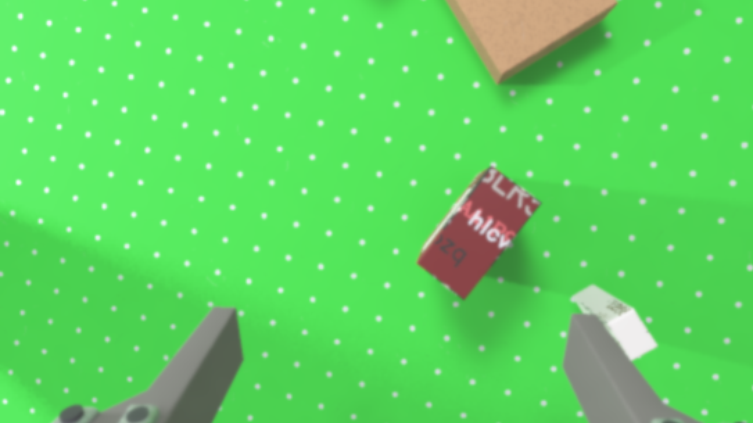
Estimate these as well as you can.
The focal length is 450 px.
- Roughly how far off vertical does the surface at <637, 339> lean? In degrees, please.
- 90°.
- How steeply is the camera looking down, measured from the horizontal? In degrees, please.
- 81°.
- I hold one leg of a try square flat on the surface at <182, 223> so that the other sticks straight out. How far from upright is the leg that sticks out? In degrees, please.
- 0°.
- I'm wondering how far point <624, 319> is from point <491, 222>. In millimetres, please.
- 79mm.
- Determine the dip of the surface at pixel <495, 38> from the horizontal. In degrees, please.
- 0°.
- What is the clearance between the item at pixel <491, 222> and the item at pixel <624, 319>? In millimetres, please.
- 60mm.
